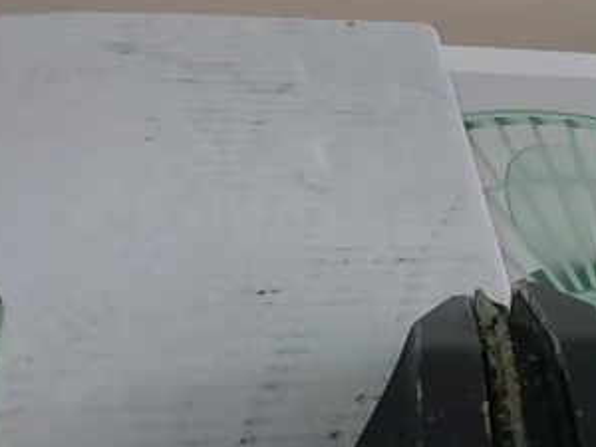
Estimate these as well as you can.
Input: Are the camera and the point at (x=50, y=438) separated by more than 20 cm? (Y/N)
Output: N
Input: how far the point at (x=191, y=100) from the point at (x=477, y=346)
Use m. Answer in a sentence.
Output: The point at (x=191, y=100) and the point at (x=477, y=346) sit about 0.067 m from each other.
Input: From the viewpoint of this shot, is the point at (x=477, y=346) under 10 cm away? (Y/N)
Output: Y
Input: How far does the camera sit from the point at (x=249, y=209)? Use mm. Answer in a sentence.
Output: The estimated depth of the point at (x=249, y=209) from the camera is 112 mm.
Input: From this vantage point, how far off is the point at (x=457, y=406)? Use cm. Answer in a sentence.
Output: In camera coordinates, the point at (x=457, y=406) has a depth of 6.8 cm.
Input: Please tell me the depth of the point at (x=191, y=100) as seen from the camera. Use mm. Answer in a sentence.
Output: From the viewpoint of this photo, the point at (x=191, y=100) is 126 mm away.
